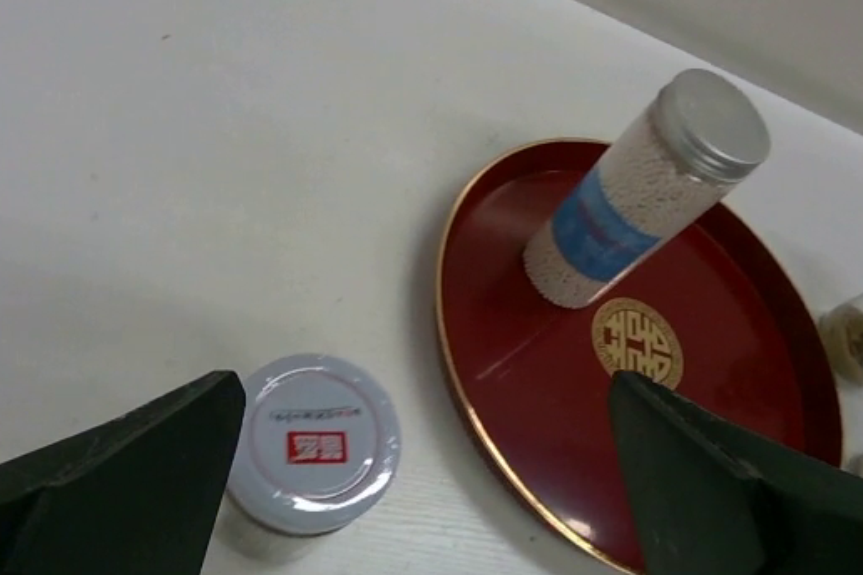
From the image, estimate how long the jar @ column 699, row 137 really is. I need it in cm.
15.4 centimetres.
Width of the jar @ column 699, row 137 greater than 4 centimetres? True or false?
True.
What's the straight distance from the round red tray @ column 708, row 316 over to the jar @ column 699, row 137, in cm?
20.5 centimetres.
